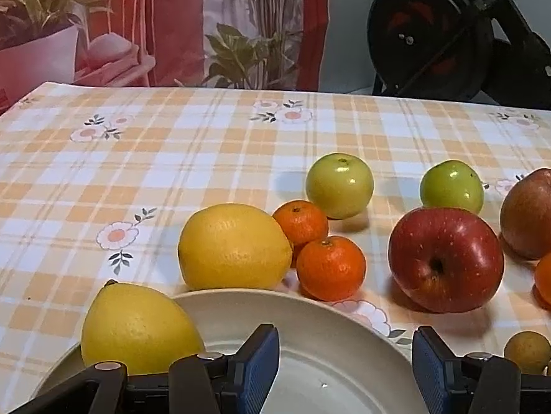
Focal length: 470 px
Would you say the exercise bike at column 431, row 35 is farther from the viewer than the shiny red apple at column 444, row 254, or closer to the viewer?
A. farther
B. closer

A

Relative to where the shiny red apple at column 444, row 254 is in the frame, is the exercise bike at column 431, row 35 up or down?
A. down
B. up

B

Tell me if the exercise bike at column 431, row 35 is up or down from the cream plate at column 344, row 401 in this photo.
A. down
B. up

B

Which horizontal direction in the frame leads the cream plate at column 344, row 401 to the exercise bike at column 431, row 35?
A. right
B. left

A

